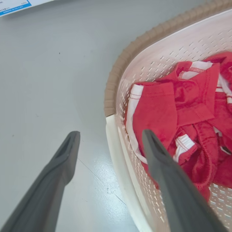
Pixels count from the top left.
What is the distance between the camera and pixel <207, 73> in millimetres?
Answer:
I'd estimate 177mm.
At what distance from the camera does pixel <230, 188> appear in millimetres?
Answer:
That's 178mm.
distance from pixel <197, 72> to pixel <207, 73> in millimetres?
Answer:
Looks like 10mm.
